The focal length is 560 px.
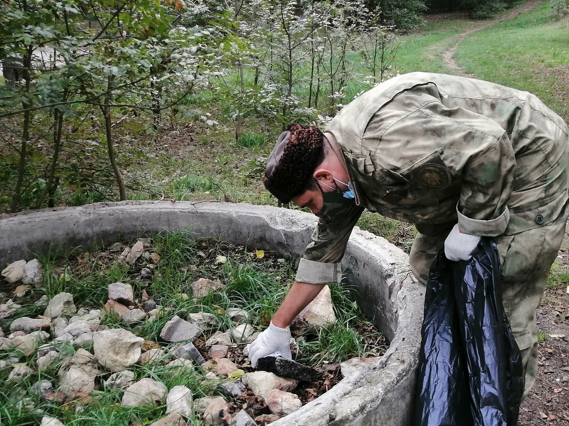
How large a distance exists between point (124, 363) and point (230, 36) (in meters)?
2.02

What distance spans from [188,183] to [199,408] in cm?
295

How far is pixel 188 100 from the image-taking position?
3.85 metres

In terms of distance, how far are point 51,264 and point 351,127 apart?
201cm

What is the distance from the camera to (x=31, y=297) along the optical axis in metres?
3.05

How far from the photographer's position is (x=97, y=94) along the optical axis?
307 centimetres

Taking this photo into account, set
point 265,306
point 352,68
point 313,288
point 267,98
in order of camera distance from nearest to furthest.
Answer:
point 313,288 < point 265,306 < point 267,98 < point 352,68

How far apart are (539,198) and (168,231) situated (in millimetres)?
2213

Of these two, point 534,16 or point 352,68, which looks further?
point 534,16

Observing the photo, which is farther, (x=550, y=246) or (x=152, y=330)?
(x=152, y=330)

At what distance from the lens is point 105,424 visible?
204 centimetres

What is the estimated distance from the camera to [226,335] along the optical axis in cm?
272

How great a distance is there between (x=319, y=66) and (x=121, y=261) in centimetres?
468

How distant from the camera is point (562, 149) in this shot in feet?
6.49

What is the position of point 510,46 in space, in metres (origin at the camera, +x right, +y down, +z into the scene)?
(6.54, -4.83, 15.44)

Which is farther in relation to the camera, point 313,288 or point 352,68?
point 352,68

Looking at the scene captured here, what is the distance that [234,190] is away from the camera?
4.78m

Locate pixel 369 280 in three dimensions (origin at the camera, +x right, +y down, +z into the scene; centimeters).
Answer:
(43, 34, 283)

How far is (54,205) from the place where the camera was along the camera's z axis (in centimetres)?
392

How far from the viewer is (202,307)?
289 centimetres

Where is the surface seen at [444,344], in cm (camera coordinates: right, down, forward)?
(56, 46, 193)

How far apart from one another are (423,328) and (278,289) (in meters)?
1.11

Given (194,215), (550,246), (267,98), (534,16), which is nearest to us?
(550,246)
